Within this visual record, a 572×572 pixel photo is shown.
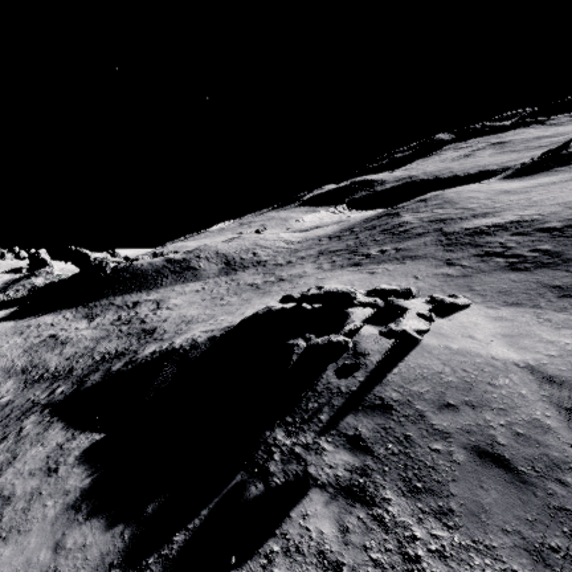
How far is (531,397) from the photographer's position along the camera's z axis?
27.3 ft

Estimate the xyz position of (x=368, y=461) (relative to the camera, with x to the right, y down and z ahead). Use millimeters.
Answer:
(1559, 3210, 8093)

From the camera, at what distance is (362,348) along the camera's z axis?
1135 centimetres

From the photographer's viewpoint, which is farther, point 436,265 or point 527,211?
point 527,211

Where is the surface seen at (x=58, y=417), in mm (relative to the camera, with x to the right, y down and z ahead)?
(-7443, 4268, 14784)

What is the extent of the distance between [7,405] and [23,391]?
161 centimetres

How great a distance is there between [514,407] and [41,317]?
38387mm

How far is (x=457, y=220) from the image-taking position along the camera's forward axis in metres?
23.7

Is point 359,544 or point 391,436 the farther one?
point 391,436

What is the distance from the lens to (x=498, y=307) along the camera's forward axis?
40.0 feet

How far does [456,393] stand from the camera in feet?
29.4

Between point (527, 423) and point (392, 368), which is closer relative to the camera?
point (527, 423)

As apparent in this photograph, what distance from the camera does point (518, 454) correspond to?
7355 millimetres

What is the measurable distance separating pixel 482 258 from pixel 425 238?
5.77 m

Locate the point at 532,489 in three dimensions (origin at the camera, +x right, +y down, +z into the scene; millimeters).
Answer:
(3894, 3159, 6774)

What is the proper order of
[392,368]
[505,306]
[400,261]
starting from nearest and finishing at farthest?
[392,368]
[505,306]
[400,261]

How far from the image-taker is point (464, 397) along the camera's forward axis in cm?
880

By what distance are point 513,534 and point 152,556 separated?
5.52 m

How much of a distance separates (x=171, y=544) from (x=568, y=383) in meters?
7.81

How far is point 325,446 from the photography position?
8631mm

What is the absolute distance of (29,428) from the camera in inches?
572

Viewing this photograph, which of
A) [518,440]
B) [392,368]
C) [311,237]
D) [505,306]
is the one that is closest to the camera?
[518,440]

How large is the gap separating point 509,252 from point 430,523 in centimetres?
1244
